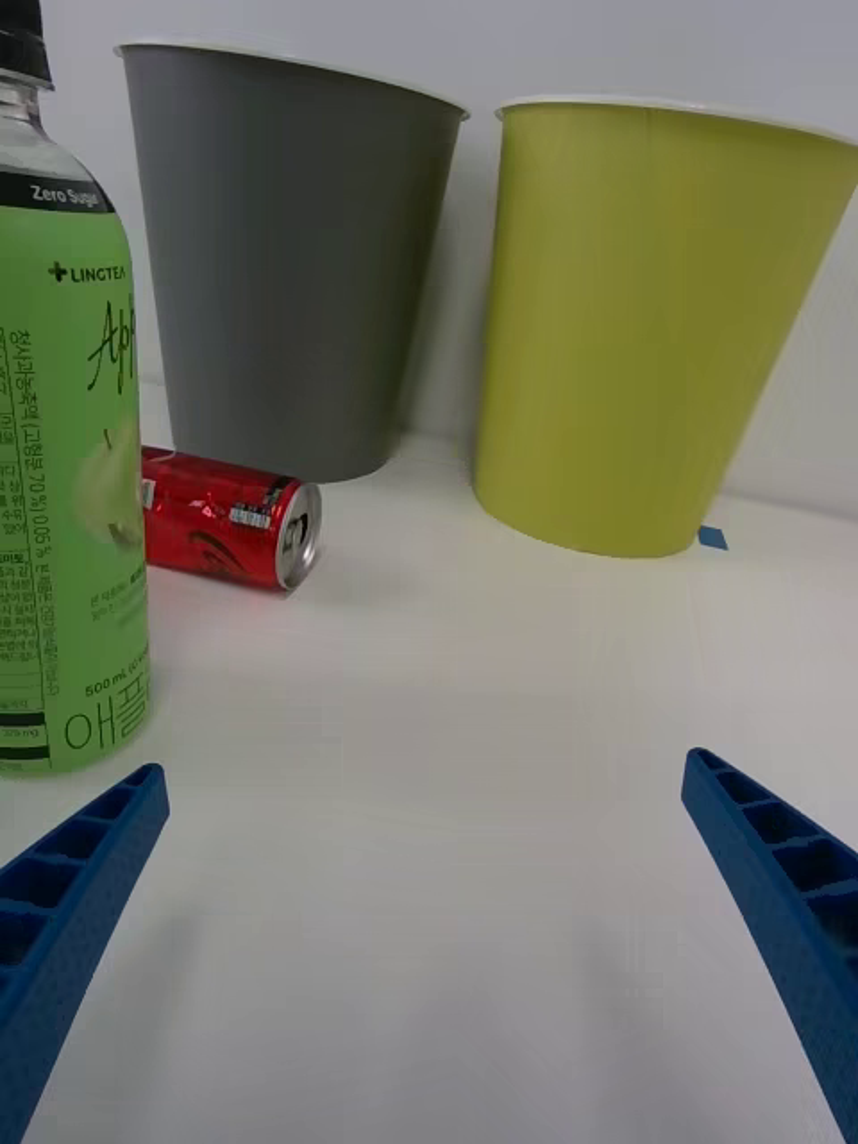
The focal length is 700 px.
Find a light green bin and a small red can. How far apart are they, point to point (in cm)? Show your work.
Light green bin: pixel (649, 322), depth ≈ 35.9 cm
Small red can: pixel (229, 519), depth ≈ 31.0 cm
Gap in the image plane ≈ 22.7 cm
Depth gap = 35.9 - 31.0 = 4.9 cm
Total distance = √(gap in the image plane² + depth gap²) = √(22.7² + 4.9²) = 23.2 cm
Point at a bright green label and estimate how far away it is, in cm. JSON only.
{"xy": [63, 465], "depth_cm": 17.4}
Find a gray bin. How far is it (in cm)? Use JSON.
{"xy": [288, 260], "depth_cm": 38.4}
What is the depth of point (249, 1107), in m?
0.148
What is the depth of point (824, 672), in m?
0.344
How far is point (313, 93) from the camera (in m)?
0.338
